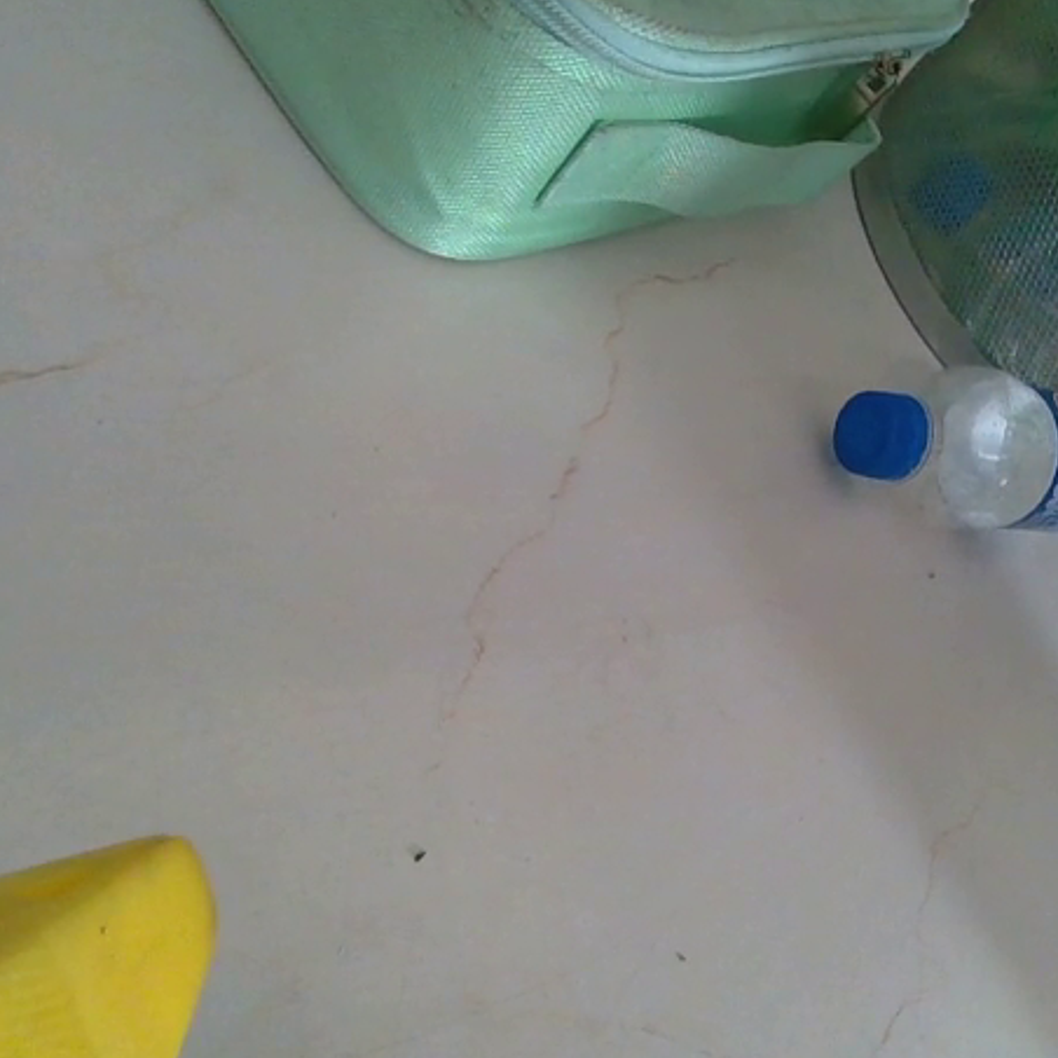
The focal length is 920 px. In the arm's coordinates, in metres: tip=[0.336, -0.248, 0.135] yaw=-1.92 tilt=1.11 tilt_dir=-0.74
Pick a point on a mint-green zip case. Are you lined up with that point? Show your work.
Mint-green zip case: pixel (502, 118)
Going straight down, the gripper lands at: (307, 973)
Error right in the image ≈ -0.005 m (measured parallel to the ground, though from here the point appears right of the landing spot)
Error up in the image ≈ 0.184 m
Image right, in the arm's axes = (cos(yaw), sin(yaw)) = (cos(-1.92), sin(-1.92)) = (-0.342, -0.940)
Image up, in the arm's axes = (-sin(yaw), cos(yaw)) = (0.940, -0.342)
Move = error right × image right + error up × image up = -0.005 × (-0.342, -0.940) + 0.184 × (0.940, -0.342) = (0.175, -0.058) m
Goal = tip + move = (0.336, -0.248) + (0.175, -0.058) = (0.511, -0.306) m
Length of the move = √(0.175² + (-0.058)²) = 0.184 m
Lined up (within 0.02 m)? 0.184 ≥ 0.02, so no
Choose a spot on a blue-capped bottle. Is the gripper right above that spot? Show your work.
Blue-capped bottle: pixel (1007, 452)
Going straight down, the gripper lands at: (307, 973)
Error right in the image ≈ 0.201 m
Error up in the image ≈ 0.173 m
Image right, in the arm's axes = (cos(yaw), sin(yaw)) = (cos(-1.92), sin(-1.92)) = (-0.342, -0.940)
Image up, in the arm's axes = (-sin(yaw), cos(yaw)) = (0.940, -0.342)
Move = error right × image right + error up × image up = 0.201 × (-0.342, -0.940) + 0.173 × (0.940, -0.342) = (0.094, -0.248) m
Goal = tip + move = (0.336, -0.248) + (0.094, -0.248) = (0.430, -0.496) m
Length of the move = √(0.094² + (-0.248)²) = 0.265 m
Lined up (within 0.02 m)? 0.265 ≥ 0.02, so no
